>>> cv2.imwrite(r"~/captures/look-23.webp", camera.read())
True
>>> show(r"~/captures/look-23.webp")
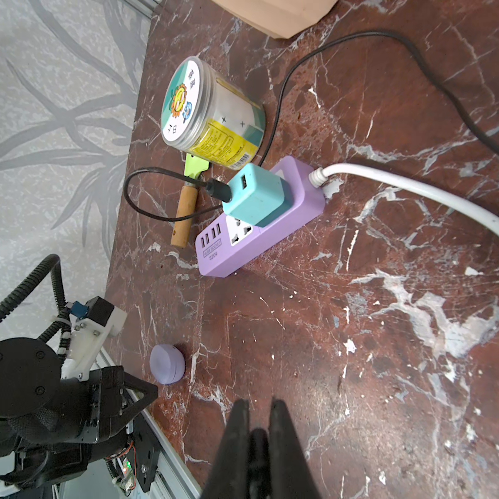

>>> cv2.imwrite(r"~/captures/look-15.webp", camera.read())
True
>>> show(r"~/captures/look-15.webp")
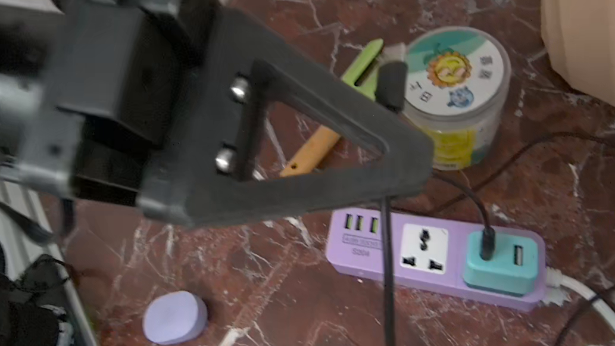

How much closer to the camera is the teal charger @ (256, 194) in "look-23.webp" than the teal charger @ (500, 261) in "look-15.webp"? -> 4.4 cm
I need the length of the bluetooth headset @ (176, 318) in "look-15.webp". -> 6.5 cm
